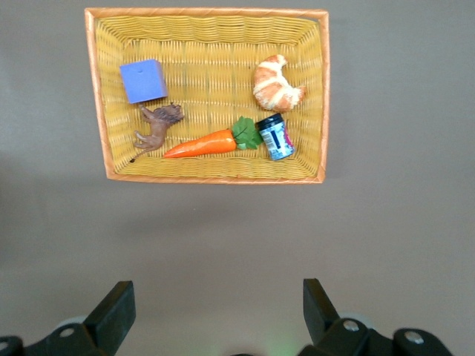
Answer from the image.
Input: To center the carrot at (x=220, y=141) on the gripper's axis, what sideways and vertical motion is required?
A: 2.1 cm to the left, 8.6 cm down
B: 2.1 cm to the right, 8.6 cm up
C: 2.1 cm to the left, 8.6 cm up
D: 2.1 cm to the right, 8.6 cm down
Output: C
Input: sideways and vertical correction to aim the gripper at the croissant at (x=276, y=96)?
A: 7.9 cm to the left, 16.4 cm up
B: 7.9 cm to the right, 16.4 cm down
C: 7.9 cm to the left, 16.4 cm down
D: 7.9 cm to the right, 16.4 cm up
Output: D
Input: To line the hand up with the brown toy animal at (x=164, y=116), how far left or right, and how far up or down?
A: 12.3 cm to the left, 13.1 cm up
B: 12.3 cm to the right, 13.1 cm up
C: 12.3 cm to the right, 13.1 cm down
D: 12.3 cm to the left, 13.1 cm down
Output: A
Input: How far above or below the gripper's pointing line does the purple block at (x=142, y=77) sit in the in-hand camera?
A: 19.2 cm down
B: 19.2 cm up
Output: B
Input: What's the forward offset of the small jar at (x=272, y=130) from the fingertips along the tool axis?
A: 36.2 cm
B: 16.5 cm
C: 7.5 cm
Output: A
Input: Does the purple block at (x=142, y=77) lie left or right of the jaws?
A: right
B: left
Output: B
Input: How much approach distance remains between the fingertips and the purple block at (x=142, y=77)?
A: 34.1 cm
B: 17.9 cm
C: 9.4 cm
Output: A
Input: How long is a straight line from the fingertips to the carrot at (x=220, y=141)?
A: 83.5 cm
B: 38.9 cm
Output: B
